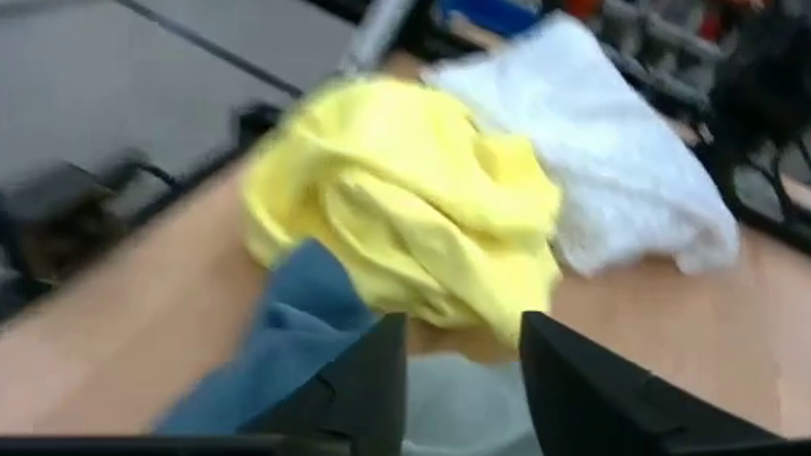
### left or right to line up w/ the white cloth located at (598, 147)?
That's right.

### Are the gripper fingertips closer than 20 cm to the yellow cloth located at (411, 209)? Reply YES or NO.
YES

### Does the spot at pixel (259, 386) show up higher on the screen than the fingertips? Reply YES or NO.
NO.

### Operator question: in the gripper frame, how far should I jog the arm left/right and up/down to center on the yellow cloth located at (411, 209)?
Go 1.2 cm to the left and 2.2 cm down.

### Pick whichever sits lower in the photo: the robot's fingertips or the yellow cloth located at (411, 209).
In the photo, the robot's fingertips appear lower than the yellow cloth located at (411, 209).

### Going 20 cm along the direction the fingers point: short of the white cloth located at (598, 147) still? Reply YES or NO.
YES

